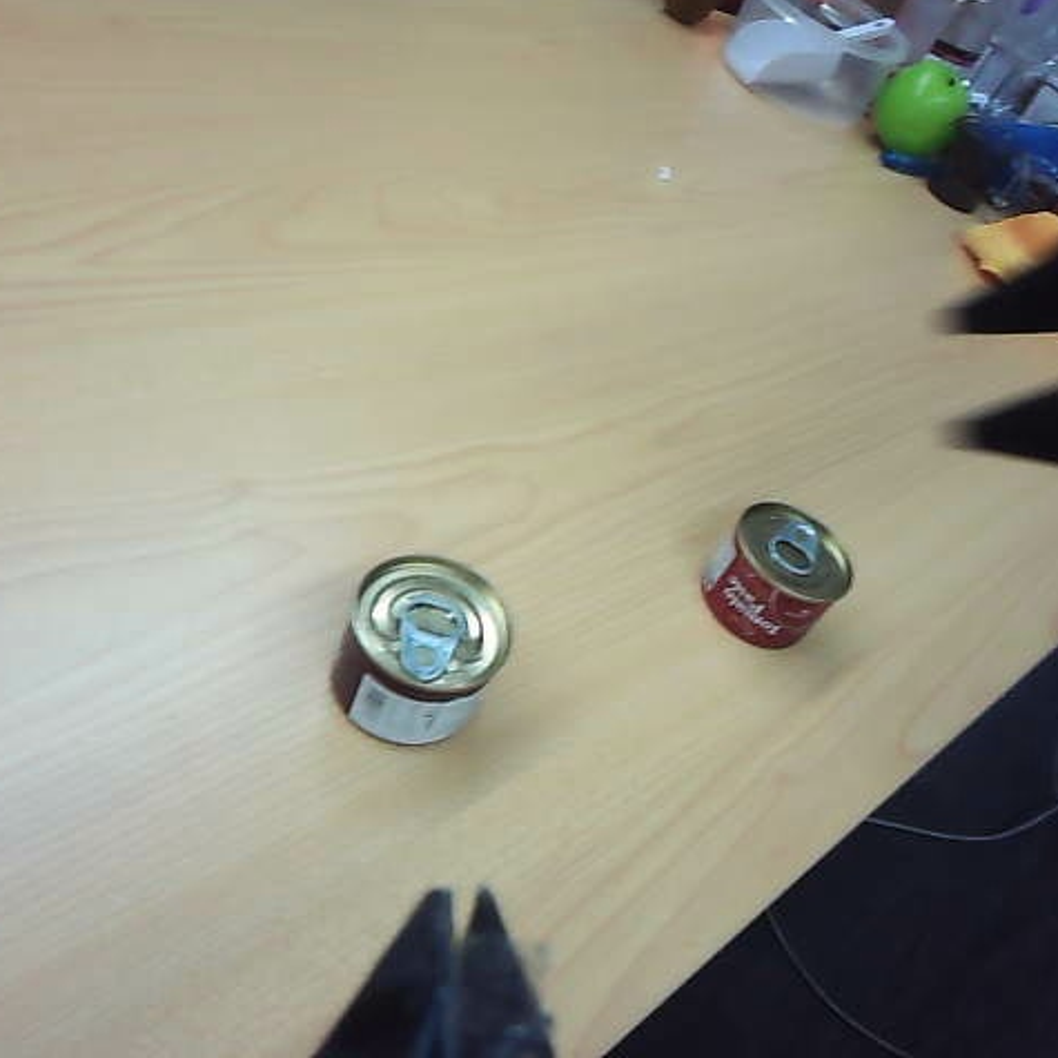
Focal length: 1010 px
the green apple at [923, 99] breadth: 3 in
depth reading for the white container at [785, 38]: 36 in
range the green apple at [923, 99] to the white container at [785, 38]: 5 in
